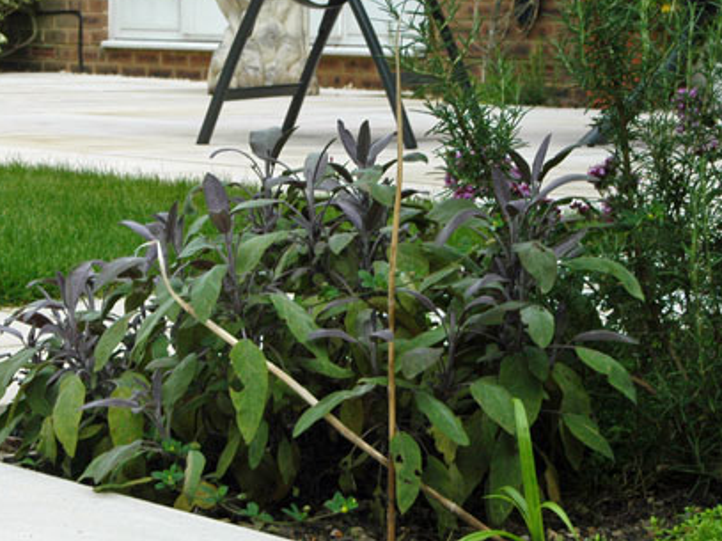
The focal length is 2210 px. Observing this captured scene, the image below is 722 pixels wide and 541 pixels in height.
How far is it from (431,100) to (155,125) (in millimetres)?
5115

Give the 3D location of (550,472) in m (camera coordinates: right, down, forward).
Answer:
(0.22, 0.24, 2.59)

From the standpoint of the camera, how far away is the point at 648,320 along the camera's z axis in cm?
264

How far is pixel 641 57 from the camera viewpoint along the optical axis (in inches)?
108

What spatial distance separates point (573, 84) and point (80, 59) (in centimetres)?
981

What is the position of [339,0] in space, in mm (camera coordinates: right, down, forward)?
(-62, -784, 6408)

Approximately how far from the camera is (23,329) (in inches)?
143

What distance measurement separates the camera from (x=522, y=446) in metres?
2.37

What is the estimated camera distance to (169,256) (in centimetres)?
278

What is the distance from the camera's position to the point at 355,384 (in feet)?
8.52

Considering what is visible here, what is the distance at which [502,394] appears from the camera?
8.05 feet

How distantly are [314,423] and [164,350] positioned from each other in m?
0.44

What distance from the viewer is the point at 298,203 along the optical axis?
2.85 meters

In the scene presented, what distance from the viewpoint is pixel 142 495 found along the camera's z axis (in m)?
2.69

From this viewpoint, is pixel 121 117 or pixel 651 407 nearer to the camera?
pixel 651 407

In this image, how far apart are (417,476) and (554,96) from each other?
6730mm

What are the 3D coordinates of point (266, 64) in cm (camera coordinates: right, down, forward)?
(-43, -93, 997)

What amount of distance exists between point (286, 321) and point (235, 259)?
0.45 ft

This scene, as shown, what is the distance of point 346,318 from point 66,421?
1.18 ft

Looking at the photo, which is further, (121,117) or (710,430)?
(121,117)

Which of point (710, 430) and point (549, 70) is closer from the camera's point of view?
point (710, 430)
